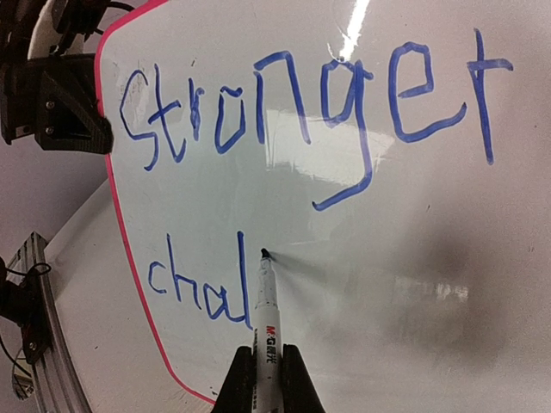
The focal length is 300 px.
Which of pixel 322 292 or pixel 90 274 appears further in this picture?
pixel 90 274

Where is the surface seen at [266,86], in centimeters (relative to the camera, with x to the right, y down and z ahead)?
(-0.1, -5.0, 11.5)

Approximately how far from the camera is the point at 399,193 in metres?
0.104

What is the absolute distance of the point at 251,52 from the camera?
0.113m

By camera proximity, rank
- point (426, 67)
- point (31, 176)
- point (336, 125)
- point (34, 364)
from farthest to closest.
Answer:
point (31, 176) → point (34, 364) → point (336, 125) → point (426, 67)

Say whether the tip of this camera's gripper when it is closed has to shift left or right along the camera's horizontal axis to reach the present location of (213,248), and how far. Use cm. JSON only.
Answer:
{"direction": "left", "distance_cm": 3.2}

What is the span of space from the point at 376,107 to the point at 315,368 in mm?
90

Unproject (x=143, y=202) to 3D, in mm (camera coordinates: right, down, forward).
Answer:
(-78, -3, 173)

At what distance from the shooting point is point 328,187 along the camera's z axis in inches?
4.60

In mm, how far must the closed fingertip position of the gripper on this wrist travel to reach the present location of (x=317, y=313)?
50

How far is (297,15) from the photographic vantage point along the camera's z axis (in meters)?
0.099

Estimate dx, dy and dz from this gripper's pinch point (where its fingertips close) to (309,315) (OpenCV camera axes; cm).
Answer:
(1.8, 0.3, 4.8)

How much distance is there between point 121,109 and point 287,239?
0.412ft

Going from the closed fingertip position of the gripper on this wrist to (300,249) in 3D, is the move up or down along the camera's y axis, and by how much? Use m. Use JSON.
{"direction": "up", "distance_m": 0.032}

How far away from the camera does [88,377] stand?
29.5 cm

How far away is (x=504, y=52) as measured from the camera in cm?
7.0

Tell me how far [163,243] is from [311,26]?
146mm

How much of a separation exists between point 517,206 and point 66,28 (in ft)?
0.899

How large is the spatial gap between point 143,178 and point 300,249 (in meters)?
0.103

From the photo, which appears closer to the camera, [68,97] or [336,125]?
[336,125]

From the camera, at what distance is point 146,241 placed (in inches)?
7.25

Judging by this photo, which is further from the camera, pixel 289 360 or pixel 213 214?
pixel 213 214

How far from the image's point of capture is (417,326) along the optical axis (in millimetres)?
116

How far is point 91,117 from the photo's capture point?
163mm

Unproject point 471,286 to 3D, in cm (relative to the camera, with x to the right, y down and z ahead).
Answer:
(8.3, 3.3, 10.0)

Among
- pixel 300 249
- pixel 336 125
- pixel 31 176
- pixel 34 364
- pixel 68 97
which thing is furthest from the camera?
pixel 31 176

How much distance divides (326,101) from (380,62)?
25 millimetres
